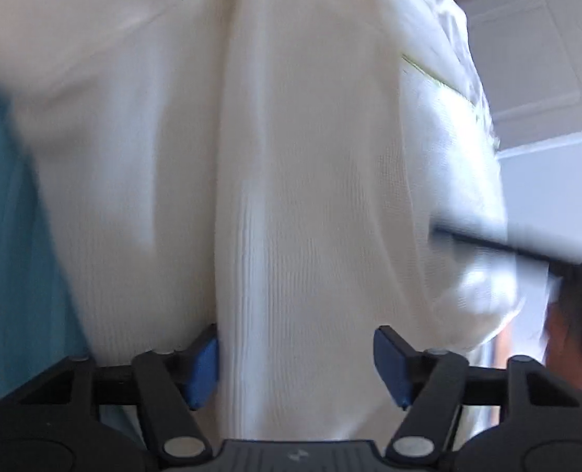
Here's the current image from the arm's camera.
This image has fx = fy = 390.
Depth difference? the spot at [505, 96] vs. the spot at [174, 123]. Answer in meters. Return JSON.

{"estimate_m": 1.31}

From the spot at [522, 107], how far is the spot at [534, 27], in meters? Return JSON.

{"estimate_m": 0.42}

Compute the depth of the spot at [535, 377] in camera coordinates. Answer in meters. Return JSON.

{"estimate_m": 0.08}

